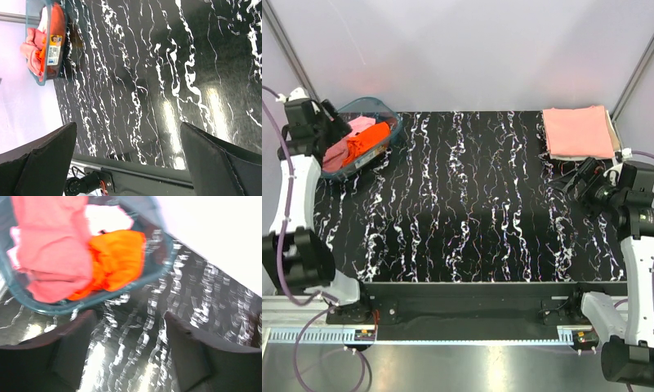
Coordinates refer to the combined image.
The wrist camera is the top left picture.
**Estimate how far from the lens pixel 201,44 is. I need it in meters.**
I'd say 0.34 meters.

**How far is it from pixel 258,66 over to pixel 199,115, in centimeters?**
Somewhere around 13 centimeters.

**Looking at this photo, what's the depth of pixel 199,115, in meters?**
About 0.36 meters.

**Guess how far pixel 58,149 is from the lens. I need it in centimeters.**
It's about 11 centimeters away.

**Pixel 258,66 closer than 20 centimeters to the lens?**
No

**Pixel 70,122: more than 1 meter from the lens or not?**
No

